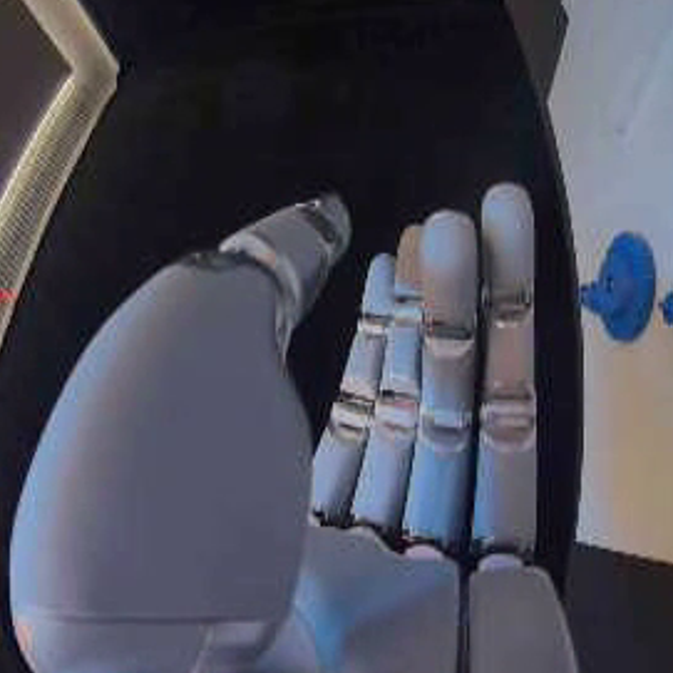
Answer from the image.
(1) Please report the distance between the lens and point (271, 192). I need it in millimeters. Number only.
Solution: 817
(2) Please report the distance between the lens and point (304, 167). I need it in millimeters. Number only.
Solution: 815
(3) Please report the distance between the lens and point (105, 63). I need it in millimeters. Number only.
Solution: 1172
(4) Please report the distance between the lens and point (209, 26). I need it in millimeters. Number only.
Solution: 1116
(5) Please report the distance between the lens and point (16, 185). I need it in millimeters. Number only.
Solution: 897
